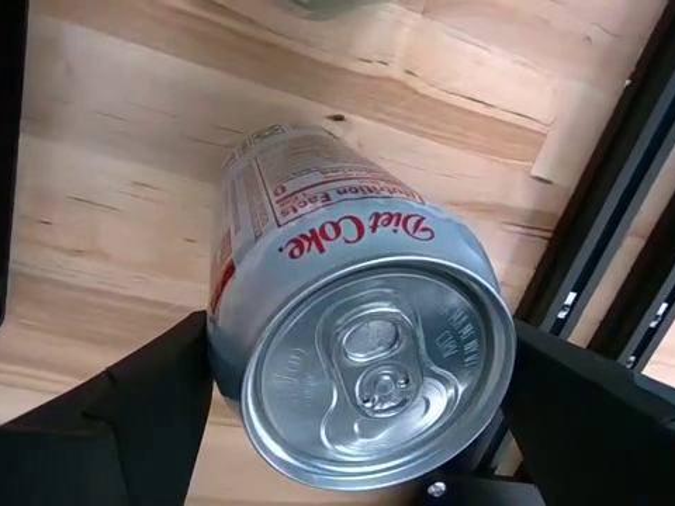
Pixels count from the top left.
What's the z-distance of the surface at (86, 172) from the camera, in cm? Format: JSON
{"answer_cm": 18}
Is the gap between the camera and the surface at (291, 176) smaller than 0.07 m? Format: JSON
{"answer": false}
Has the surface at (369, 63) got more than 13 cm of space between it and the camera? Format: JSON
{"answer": true}
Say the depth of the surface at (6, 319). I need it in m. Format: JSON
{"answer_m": 0.19}
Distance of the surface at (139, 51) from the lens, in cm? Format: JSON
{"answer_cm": 16}
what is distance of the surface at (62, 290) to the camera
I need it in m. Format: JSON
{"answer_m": 0.19}
